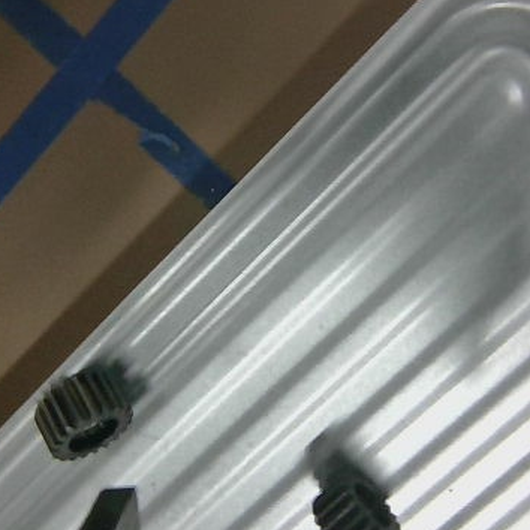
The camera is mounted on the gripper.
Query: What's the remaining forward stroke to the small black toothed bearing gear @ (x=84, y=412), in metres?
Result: 0.008 metres.
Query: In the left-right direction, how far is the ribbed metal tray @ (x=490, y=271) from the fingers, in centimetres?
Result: Right: 3.7 centimetres.
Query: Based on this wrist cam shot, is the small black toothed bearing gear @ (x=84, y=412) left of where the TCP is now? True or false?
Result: True.
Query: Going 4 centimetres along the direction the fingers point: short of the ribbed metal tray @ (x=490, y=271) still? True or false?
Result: False.
